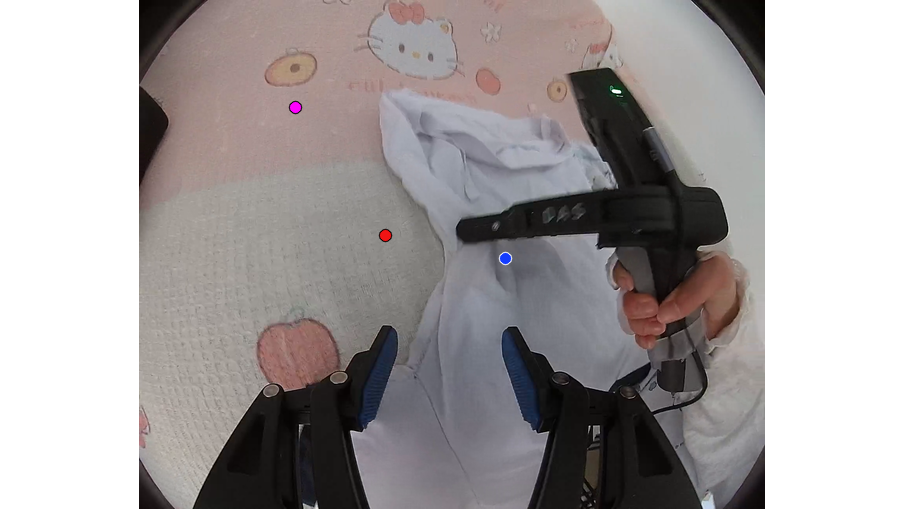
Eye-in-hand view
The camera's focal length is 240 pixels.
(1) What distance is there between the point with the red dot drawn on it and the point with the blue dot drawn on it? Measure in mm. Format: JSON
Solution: {"result_mm": 92}
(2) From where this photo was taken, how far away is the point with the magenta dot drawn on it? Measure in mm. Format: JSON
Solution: {"result_mm": 158}
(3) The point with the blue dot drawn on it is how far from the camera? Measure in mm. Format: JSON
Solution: {"result_mm": 184}
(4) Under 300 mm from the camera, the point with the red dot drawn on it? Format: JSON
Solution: {"result": true}
